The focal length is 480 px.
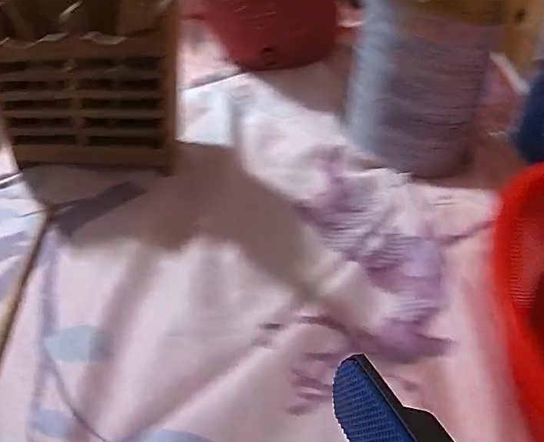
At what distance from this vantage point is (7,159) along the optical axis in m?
0.371

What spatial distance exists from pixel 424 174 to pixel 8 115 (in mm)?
357

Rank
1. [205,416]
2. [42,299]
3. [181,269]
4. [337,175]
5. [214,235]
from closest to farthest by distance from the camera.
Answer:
1. [205,416]
2. [42,299]
3. [181,269]
4. [214,235]
5. [337,175]

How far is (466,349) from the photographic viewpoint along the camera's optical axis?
271 mm

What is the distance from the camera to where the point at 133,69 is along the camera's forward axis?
0.314 m

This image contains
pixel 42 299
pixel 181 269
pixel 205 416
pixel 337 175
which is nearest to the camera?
pixel 205 416

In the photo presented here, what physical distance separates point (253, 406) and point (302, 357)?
0.043m

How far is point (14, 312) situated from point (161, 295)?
0.095 m

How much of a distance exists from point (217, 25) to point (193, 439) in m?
0.434

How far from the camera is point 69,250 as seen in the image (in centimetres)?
30.5

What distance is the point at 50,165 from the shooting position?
14.50 inches

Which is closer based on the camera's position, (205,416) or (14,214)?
(205,416)

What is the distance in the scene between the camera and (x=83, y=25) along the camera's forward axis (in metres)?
0.307

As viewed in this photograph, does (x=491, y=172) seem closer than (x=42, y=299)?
No

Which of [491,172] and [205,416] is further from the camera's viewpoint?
[491,172]

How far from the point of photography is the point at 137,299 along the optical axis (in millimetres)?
282

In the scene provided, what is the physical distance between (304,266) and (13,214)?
22.1 cm

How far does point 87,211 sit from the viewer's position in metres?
0.336

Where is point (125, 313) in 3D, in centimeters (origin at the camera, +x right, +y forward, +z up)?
(-8.7, 27.3, -5.7)

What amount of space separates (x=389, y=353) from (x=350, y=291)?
52 mm

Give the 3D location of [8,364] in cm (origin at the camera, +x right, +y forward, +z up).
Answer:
(-14.7, 23.3, -8.5)

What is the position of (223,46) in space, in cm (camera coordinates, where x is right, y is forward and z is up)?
(-4.9, 52.5, 20.2)

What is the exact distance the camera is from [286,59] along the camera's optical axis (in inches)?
19.89
